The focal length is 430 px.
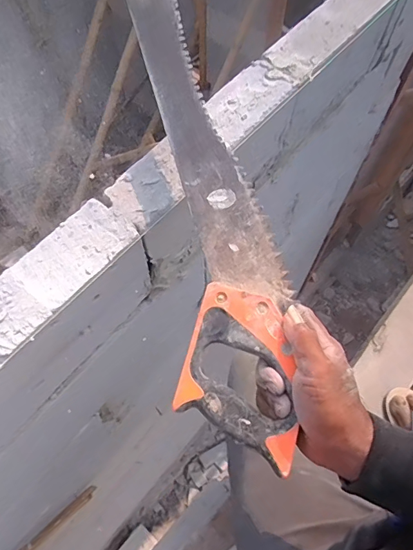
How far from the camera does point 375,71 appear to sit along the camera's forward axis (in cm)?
83.4

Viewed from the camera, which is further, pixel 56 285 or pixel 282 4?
pixel 282 4

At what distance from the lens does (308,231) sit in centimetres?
164.1

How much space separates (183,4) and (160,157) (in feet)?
7.833

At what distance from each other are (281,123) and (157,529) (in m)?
2.486

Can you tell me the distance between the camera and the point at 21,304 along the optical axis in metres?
0.440

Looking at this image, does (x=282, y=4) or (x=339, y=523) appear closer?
(x=339, y=523)

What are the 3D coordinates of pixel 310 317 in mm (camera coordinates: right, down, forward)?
(95, 39, 398)

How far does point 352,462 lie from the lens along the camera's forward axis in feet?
1.161

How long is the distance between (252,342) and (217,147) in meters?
0.204

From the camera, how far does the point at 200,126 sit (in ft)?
1.490

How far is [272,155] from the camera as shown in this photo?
0.679m

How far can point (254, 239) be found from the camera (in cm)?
42.1

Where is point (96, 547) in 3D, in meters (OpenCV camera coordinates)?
(-0.590, 1.456, 2.340)

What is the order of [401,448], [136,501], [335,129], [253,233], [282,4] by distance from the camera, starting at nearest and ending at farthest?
1. [401,448]
2. [253,233]
3. [335,129]
4. [282,4]
5. [136,501]

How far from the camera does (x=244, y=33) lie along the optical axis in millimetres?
1994

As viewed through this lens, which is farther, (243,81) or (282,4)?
(282,4)

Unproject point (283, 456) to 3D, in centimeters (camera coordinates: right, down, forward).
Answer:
(6.4, 15.2, 36.5)

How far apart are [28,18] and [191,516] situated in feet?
8.802

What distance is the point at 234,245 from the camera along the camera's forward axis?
422mm

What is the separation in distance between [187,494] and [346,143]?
2.241m

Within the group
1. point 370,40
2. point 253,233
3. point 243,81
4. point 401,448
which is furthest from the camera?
point 370,40

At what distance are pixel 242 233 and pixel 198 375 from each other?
0.142 meters
